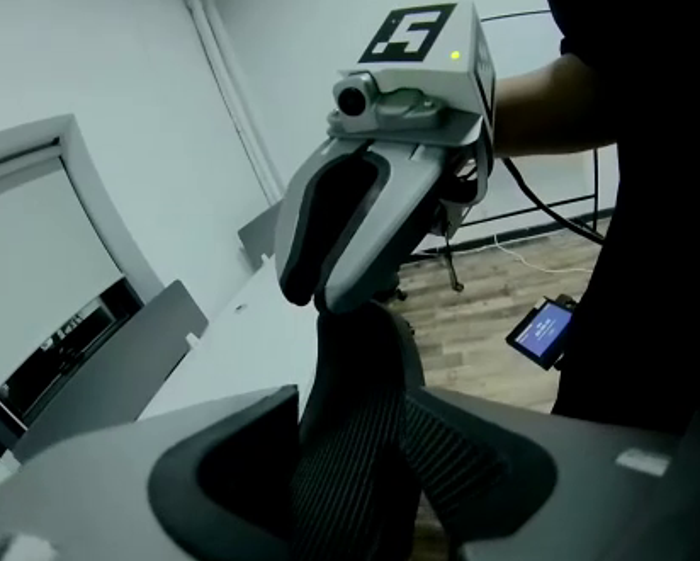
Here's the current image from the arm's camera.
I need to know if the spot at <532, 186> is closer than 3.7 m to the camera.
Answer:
yes
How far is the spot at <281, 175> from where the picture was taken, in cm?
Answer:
Roughly 187.7 cm from the viewpoint.
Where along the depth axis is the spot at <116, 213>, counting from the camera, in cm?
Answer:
Close to 76.2 cm.
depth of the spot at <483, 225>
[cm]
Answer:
Estimated at 200.2 cm.
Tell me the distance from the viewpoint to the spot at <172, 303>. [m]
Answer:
It's 0.878 m away.
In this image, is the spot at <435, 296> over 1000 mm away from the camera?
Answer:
yes
